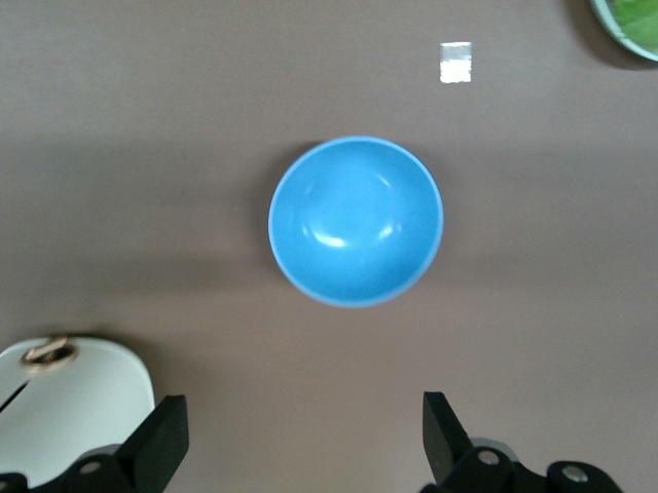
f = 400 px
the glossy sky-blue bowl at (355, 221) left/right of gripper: right
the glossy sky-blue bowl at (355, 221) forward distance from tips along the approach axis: 19.3 cm
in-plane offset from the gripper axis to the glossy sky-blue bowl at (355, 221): 3.0 cm right; 7.2 cm up
